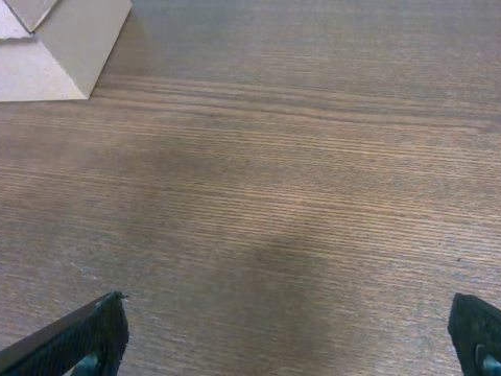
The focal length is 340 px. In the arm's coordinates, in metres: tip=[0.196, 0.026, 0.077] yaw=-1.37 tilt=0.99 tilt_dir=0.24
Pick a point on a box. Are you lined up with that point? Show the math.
Box: pixel (36, 42)
Where the gripper would land if lowered straight down: (302, 349)
Offset right in the image ≈ -0.179 m
Offset up in the image ≈ 0.184 m
Image right, in the arm's axes = (cos(yaw), sin(yaw)) = (cos(-1.37), sin(-1.37)) = (0.199, -0.980)
Image up, in the arm's axes = (-sin(yaw), cos(yaw)) = (0.980, 0.199)
Move = offset right · image right + offset up · image up = -0.179 · (0.199, -0.980) + 0.184 · (0.980, 0.199) = (0.145, 0.212) m
Goal = tip + move = (0.196, 0.026) + (0.145, 0.212) = (0.341, 0.238) m
Distance to move = √(0.145² + 0.212²) = 0.257 m
Lined up (within 0.02 m)? 0.257 ≥ 0.02, so no
